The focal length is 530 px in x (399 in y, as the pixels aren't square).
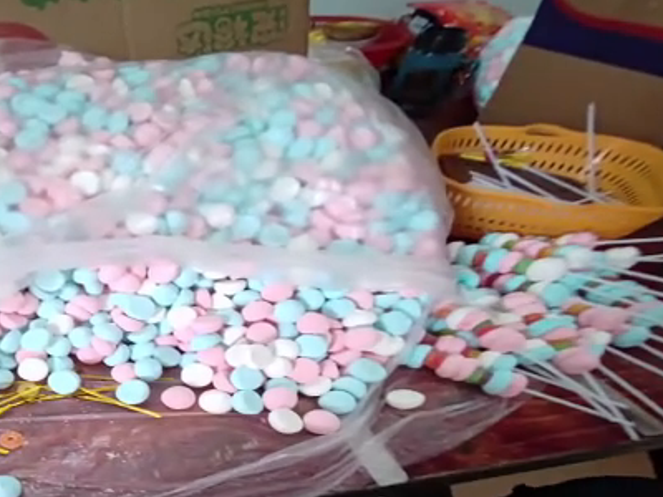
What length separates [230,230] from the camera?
49.0 cm

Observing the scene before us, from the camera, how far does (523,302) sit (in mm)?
578

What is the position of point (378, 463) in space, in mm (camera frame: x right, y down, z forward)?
(43, 200, 391)

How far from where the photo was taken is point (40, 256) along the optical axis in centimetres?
38.9

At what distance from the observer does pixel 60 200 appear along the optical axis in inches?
17.15

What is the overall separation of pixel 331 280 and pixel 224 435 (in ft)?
0.665

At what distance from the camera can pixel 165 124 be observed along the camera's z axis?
1.675 ft

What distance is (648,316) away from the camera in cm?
61.4

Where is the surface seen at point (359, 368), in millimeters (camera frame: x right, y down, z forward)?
(28, 125, 466)

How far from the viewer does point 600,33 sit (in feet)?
2.974

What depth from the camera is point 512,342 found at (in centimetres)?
53.6

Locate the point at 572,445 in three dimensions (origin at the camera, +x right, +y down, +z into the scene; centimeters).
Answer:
(18.1, 20.2, 47.6)

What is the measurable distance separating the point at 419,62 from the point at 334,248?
69.8 cm

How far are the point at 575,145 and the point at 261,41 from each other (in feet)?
1.343

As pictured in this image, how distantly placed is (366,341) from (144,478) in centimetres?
23.9

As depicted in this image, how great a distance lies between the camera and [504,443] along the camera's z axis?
0.449 metres
